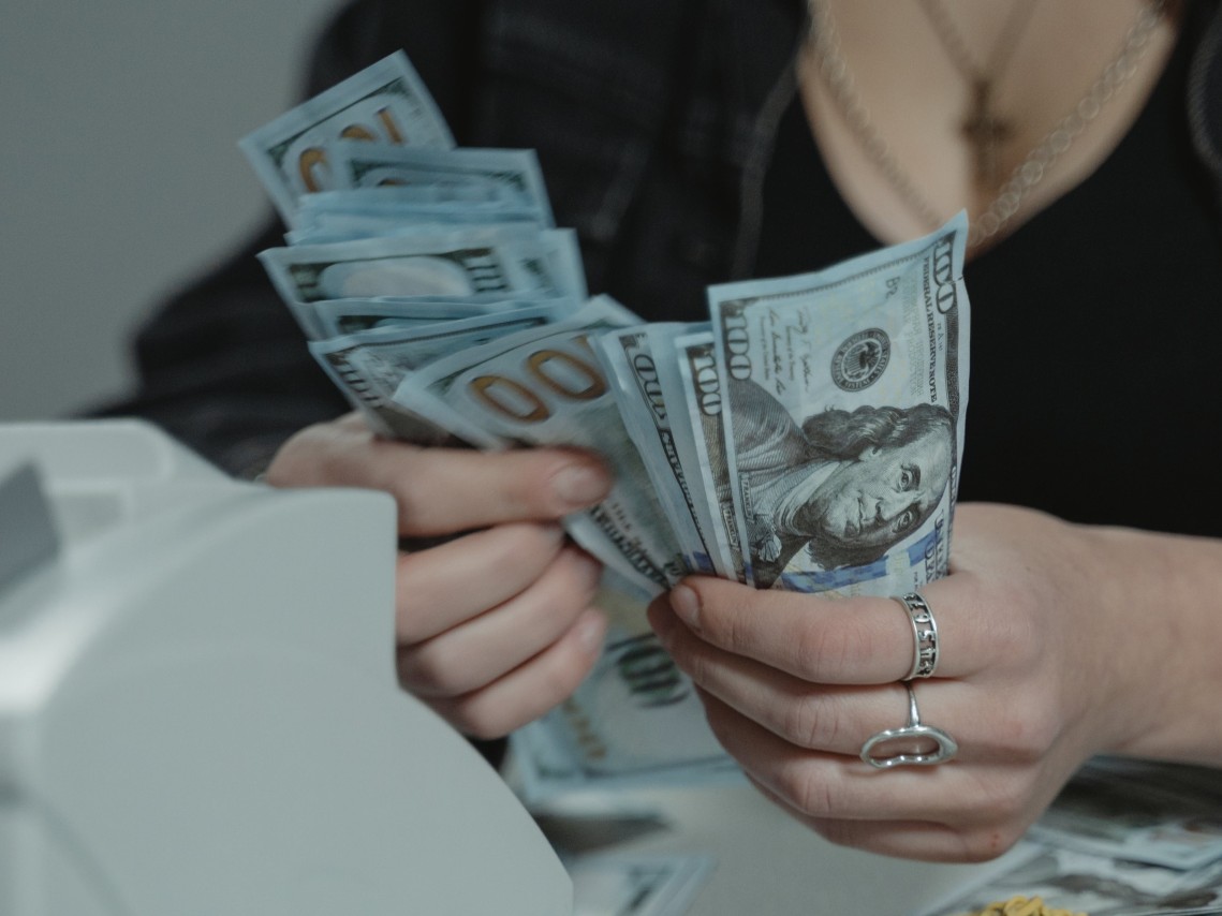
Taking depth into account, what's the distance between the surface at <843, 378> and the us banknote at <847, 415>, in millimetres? 10mm
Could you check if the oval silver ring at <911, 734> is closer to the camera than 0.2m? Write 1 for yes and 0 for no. 0
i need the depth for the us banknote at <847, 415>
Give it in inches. 15.7in
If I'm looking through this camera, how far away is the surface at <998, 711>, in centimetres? 40.9cm
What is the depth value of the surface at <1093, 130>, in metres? 0.592m
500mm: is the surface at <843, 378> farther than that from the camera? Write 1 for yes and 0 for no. 0
